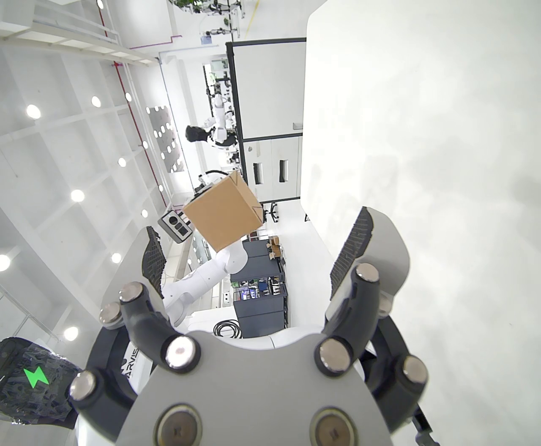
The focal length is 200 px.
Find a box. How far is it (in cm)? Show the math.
Position in the image: (226, 213)
Endpoints: (209, 189), (242, 236)
Apparent size = √((242 − 209)² + (236 − 189)²) = 57 px
Real size ≈ 7.9 cm
Distance from the camera = focal length × real size ÷ apparent size = 200 × 7.9 ÷ 57 = 27.7 cm
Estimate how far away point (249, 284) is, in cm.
417.0
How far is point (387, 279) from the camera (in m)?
0.078
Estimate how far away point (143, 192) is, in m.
5.237
